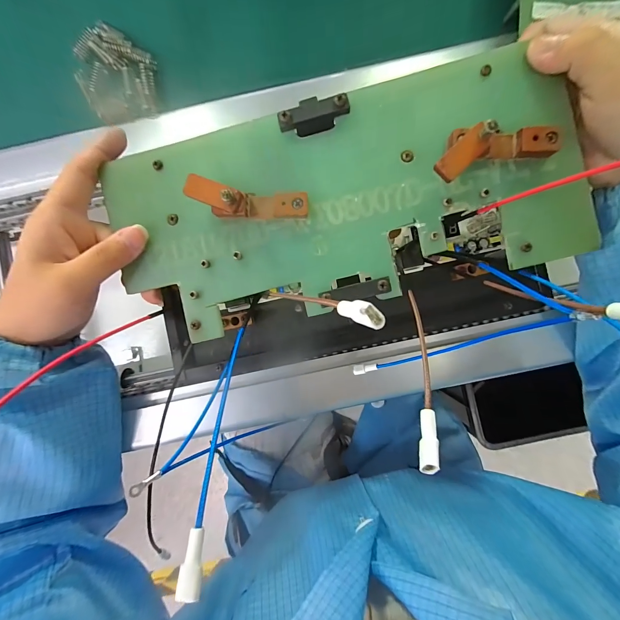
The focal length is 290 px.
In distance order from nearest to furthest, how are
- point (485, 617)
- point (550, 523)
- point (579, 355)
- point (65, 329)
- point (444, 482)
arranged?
point (485, 617), point (65, 329), point (550, 523), point (579, 355), point (444, 482)

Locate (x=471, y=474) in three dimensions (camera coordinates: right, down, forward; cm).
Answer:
(15.9, 16.1, 28.2)

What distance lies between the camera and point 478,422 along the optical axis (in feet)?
2.349

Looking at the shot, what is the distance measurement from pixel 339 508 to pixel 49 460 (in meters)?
0.232

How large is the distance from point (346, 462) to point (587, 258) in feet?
1.095

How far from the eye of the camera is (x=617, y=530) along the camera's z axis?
17.4 centimetres

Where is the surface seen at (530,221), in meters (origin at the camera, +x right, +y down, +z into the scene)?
(0.133, -0.053, 0.173)

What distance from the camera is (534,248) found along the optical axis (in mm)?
174

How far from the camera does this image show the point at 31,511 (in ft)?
0.670

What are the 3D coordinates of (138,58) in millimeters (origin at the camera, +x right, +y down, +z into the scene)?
(-149, -220, 250)

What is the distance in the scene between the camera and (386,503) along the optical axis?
0.272 meters

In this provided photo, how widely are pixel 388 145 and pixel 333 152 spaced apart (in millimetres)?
35

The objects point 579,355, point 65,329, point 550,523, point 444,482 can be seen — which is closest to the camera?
point 65,329

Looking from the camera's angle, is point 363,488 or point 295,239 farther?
point 363,488

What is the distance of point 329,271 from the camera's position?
188 mm

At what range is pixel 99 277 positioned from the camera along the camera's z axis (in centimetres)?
18.2

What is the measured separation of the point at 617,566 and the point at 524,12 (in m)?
0.386

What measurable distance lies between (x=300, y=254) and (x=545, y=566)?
0.266 meters

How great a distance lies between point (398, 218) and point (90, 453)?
0.938 feet

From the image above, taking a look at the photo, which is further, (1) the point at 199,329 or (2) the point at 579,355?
(2) the point at 579,355

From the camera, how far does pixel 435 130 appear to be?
0.589 feet

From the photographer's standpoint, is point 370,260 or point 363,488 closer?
point 370,260

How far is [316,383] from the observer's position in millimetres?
496
